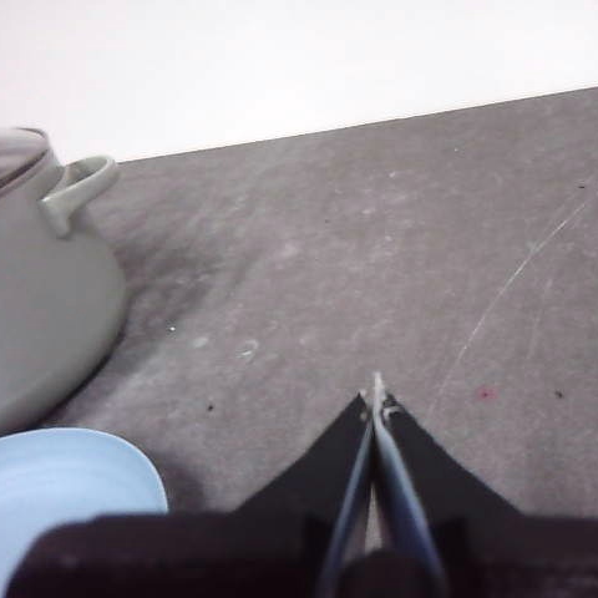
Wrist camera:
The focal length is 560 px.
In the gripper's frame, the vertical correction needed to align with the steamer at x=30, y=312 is 48 millimeters down.
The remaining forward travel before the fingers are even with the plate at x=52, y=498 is 112 millimeters.
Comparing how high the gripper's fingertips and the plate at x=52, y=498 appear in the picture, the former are higher.
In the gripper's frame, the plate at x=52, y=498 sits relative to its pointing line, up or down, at 124 millimeters down.
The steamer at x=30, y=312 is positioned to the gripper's left.
